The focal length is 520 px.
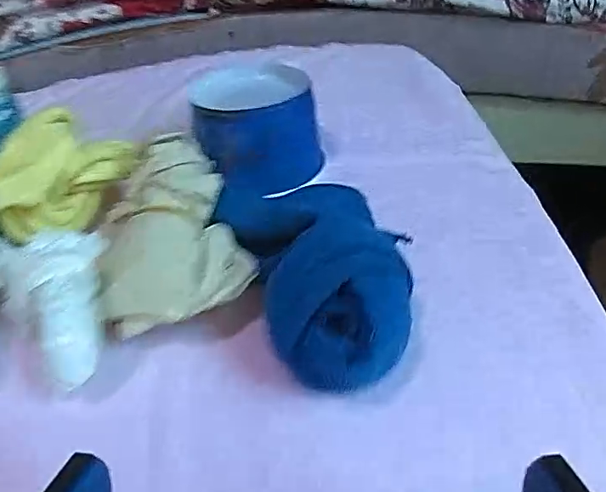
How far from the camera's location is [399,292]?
175 millimetres

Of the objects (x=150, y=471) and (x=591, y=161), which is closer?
(x=150, y=471)

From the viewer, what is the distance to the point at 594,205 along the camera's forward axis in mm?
892

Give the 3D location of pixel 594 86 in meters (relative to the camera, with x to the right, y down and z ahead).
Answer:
(0.366, -0.214, 0.567)

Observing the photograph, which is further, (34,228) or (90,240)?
(34,228)

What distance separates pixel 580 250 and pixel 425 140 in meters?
0.734

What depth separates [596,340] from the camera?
0.196 meters

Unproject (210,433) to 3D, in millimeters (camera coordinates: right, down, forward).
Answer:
(-34, 67, 176)

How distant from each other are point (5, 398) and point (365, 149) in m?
0.247

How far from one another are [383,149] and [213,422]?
207 millimetres

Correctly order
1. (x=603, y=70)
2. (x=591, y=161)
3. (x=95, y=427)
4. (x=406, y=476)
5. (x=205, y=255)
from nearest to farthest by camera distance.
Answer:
1. (x=406, y=476)
2. (x=95, y=427)
3. (x=205, y=255)
4. (x=603, y=70)
5. (x=591, y=161)

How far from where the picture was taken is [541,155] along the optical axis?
64.6 cm

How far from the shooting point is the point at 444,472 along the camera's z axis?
0.158m

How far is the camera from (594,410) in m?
0.170

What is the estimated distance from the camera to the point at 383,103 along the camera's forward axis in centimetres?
37.5

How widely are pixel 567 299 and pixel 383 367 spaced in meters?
0.106

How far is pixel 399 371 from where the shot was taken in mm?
192

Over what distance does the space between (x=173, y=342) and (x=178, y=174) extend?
0.076 metres

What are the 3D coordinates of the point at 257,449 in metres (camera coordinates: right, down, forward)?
(-0.016, 0.070, 0.170)

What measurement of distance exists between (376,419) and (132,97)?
351mm

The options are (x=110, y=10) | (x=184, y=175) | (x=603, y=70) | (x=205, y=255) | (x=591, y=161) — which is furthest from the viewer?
(x=591, y=161)

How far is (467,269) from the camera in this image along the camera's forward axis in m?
0.234

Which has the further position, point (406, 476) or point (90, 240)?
point (90, 240)
